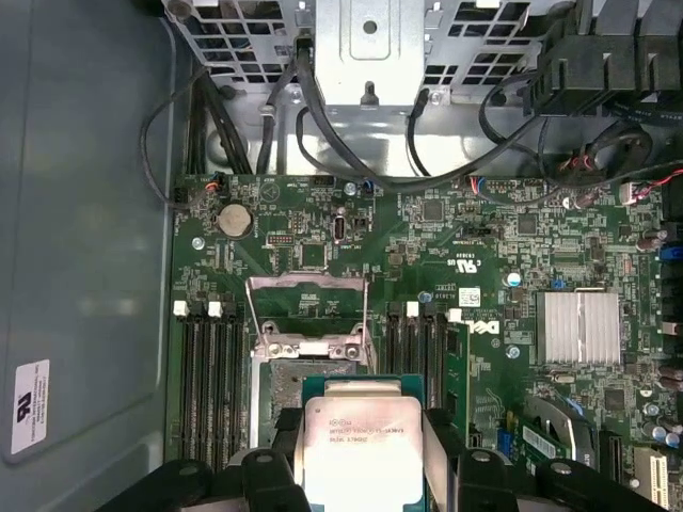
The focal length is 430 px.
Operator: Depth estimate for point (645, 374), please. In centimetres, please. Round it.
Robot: 25
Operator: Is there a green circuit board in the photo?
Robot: Yes, there is a green circuit board.
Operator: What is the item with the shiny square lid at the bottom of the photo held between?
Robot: The black gripper's fingers
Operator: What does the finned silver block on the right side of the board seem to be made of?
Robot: Metal
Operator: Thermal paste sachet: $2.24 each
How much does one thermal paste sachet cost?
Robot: $2.24
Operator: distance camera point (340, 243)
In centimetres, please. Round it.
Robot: 26
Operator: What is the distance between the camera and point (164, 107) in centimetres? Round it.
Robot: 24
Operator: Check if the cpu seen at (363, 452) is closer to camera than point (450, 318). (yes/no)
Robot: yes
